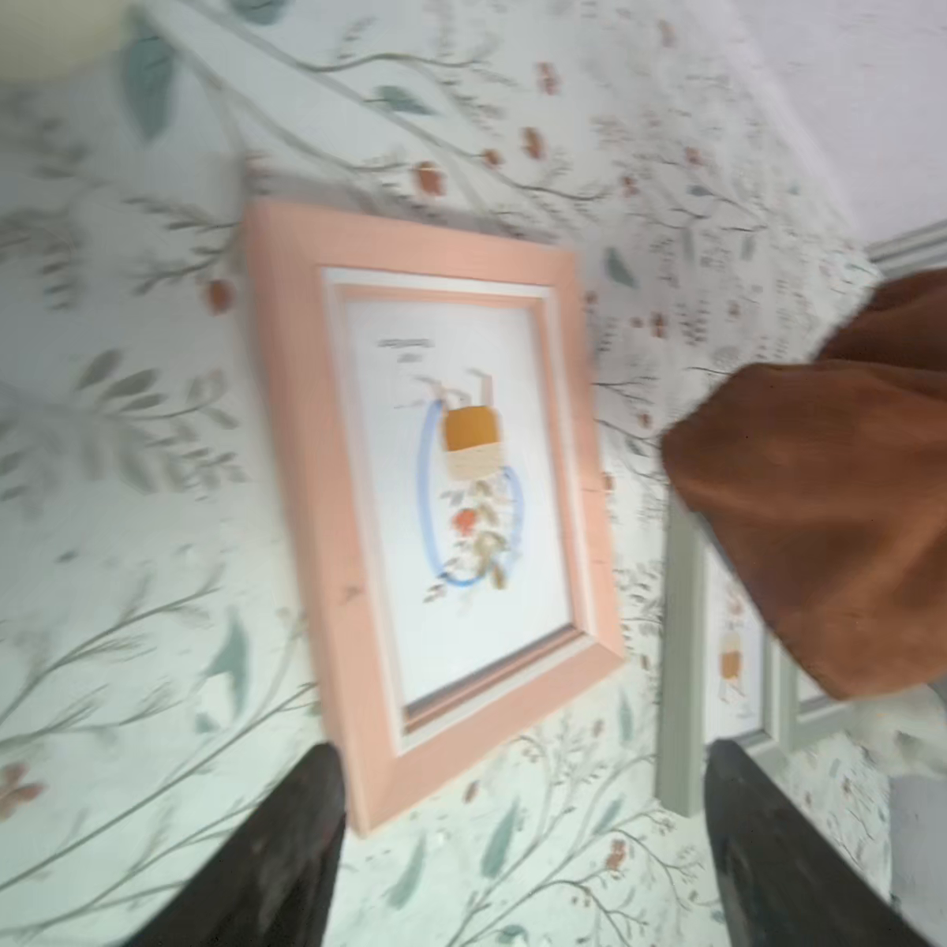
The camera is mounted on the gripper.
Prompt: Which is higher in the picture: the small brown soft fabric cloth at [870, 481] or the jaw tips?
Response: the small brown soft fabric cloth at [870, 481]

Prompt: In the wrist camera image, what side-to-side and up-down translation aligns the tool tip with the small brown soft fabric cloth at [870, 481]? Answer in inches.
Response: right: 3.5 / up: 0.8

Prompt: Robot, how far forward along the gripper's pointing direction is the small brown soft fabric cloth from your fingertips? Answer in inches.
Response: 2.5

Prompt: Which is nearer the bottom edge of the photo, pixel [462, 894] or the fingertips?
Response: pixel [462, 894]

